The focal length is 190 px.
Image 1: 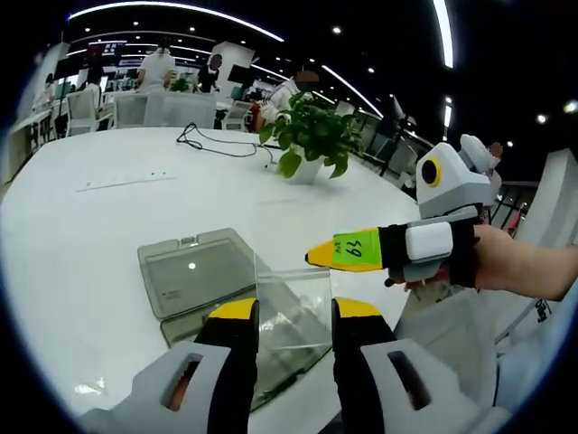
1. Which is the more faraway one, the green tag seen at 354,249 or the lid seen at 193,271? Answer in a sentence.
When the green tag seen at 354,249 and the lid seen at 193,271 are compared by camera distance, the farther is the lid.
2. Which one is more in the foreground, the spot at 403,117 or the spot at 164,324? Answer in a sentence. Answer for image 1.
Between the spot at 403,117 and the spot at 164,324, the one more in the foreground is the spot at 164,324.
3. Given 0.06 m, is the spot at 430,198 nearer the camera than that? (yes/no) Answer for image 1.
no
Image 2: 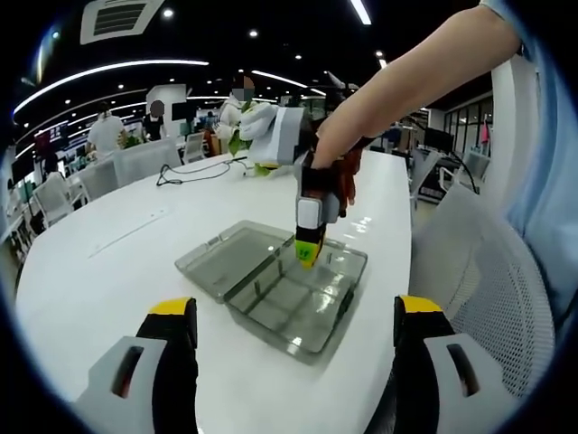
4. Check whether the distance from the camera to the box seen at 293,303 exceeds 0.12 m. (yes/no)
yes
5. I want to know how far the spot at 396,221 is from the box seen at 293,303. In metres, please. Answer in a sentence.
As the crow flies, the spot at 396,221 to the box seen at 293,303 is 0.339 m.
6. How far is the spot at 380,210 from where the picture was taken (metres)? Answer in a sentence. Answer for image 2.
The distance between the camera and the spot at 380,210 comes out to 0.484 m.
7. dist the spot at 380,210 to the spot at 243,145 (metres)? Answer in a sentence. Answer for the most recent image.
The segment joining the spot at 380,210 and the spot at 243,145 has a length of 0.504 m.
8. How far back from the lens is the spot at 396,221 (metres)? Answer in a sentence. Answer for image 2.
The image puts the spot at 396,221 at a depth of 0.427 m.
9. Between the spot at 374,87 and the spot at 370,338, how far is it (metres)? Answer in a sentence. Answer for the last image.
The distance from the spot at 370,338 to the spot at 374,87 is 0.265 m.
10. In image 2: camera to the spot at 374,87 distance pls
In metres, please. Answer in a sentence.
The spot at 374,87 appears at a camera distance of 0.136 m.
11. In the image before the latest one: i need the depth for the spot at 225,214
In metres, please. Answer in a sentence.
The spot at 225,214 lies at roughly 0.377 m from the camera.
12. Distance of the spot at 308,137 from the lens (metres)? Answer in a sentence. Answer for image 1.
From where the picture was taken, the spot at 308,137 is about 0.561 m away.
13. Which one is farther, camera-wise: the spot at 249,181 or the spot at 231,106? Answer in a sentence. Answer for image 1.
Looking at the spot at 249,181 and the spot at 231,106, the one further back is the spot at 231,106.
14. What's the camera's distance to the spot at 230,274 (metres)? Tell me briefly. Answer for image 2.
The camera depth at the spot at 230,274 is 0.236 m.
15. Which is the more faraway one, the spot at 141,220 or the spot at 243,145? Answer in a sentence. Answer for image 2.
Between the spot at 141,220 and the spot at 243,145, the greater distance from the camera belongs to the spot at 243,145.
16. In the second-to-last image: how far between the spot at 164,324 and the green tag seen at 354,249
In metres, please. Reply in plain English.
Straight-line distance, the spot at 164,324 to the green tag seen at 354,249: 0.182 m.
